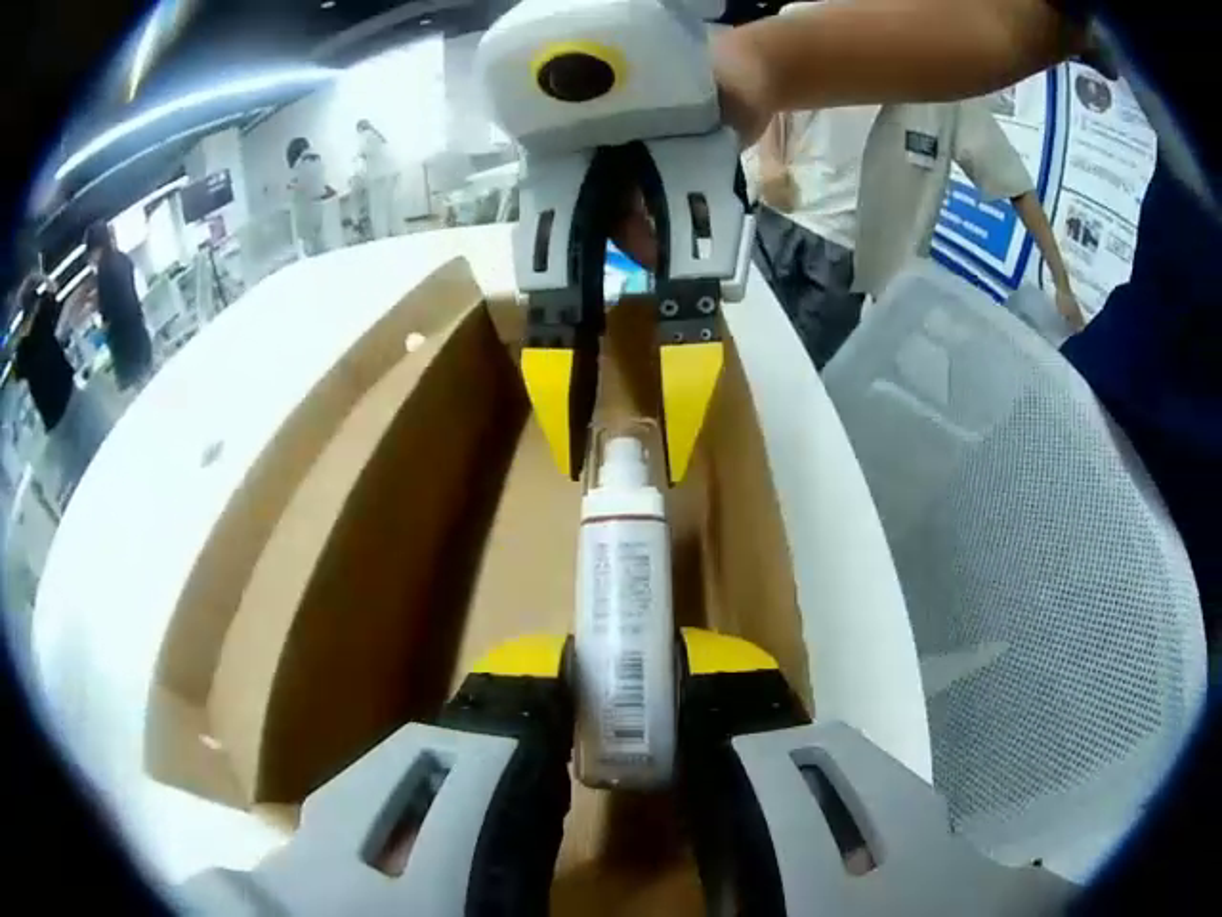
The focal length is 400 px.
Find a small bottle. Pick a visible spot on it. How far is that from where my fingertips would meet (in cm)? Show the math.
Where the fingertips would meet: at (618, 610), depth ≈ 12.4 cm
Small bottle: at (625, 616), depth ≈ 10.4 cm
Forward = object depth − fingertip depth = 10.4 − 12.4 = -2.0 cm
Right of the fingertips ≈ 0.2 cm
Down from the fingertips ≈ -0.6 cm
Total distance = √(forward² + right² + down²) = √((-2.0)² + 0.2² + (-0.6)²) = 2.1 cm
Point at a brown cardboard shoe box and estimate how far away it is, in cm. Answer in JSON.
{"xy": [396, 535], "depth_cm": 15.2}
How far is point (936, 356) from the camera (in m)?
0.24
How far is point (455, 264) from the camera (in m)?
0.24
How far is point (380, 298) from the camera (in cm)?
46.3
